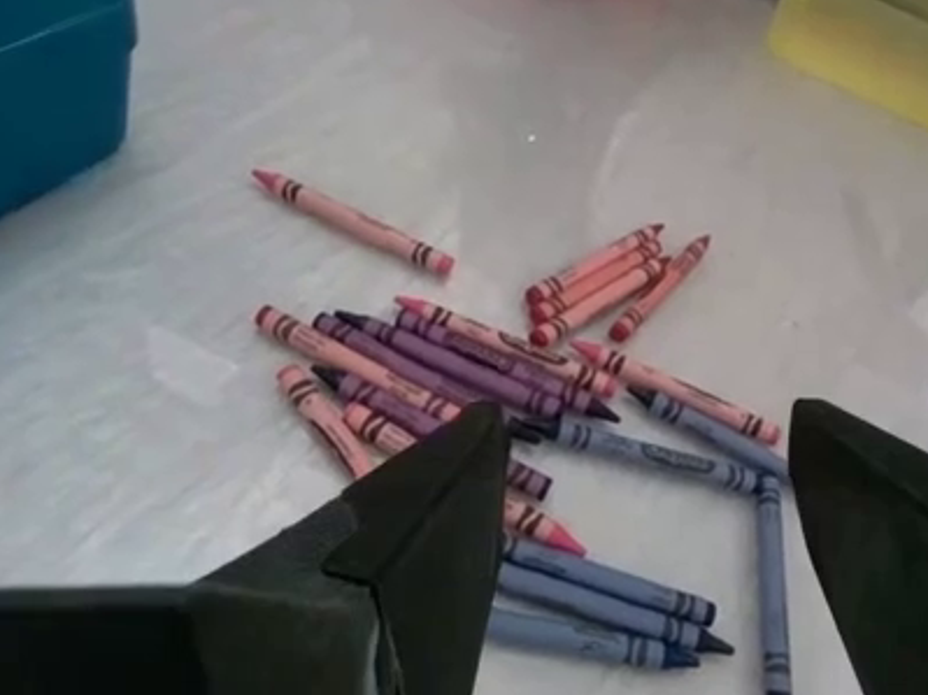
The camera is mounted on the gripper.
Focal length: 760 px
Operator: How much farther forward along the approach axis is the blue crayon @ [580, 570] than the fingertips?
(a) 9.8 centimetres
(b) 6.3 centimetres
Robot: (a)
Operator: Compute the distance along the gripper's forward axis from the finger tips to the pink crayon @ [310, 203].
(a) 13.3 centimetres
(b) 5.1 centimetres
(c) 8.2 centimetres
(d) 21.3 centimetres
Robot: (d)
Operator: How far left or right of the fingertips is the blue crayon @ [580, 570]?
Robot: left by 1.0 centimetres
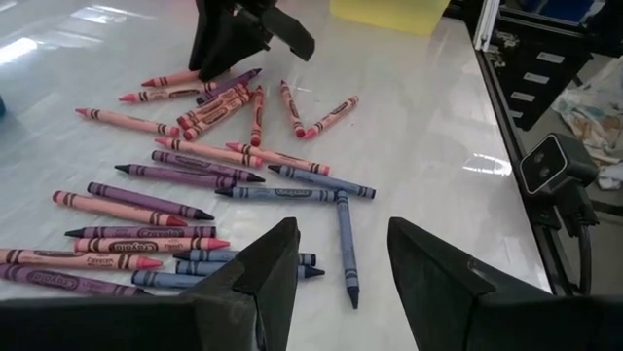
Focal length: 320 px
Operator: How much farther forward along the approach axis is the pink wax crayon @ [127, 121] than the fingertips?
(a) 17.8 centimetres
(b) 10.9 centimetres
Robot: (a)
Operator: Compute the distance along the gripper's forward axis from the finger tips to the purple crayon @ [98, 189].
(a) 19.5 centimetres
(b) 6.1 centimetres
(c) 10.9 centimetres
(d) 3.4 centimetres
Robot: (c)
Operator: How far left or right of the fingertips is the purple crayon @ [98, 189]?
(a) left by 16.3 centimetres
(b) right by 16.3 centimetres
Robot: (a)
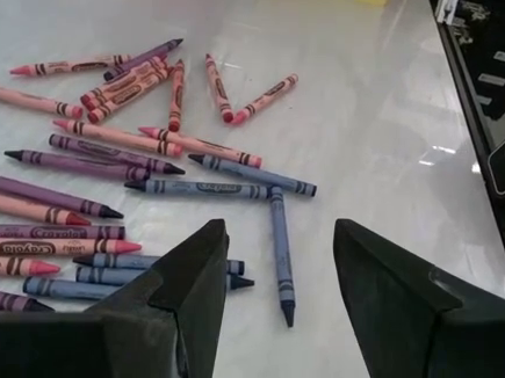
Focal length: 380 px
Operator: How much farther forward along the approach axis is the pink wax crayon @ [31, 101] than the fingertips?
(a) 37.9 centimetres
(b) 17.7 centimetres
Robot: (b)
Operator: Compute the distance along the gripper's forward axis from the finger tips to the blue crayon @ [223, 165].
(a) 29.9 centimetres
(b) 7.4 centimetres
(c) 14.9 centimetres
Robot: (c)
Operator: How far left or right of the fingertips is the blue crayon @ [223, 165]?
(a) right by 2.6 centimetres
(b) left by 2.6 centimetres
Robot: (b)
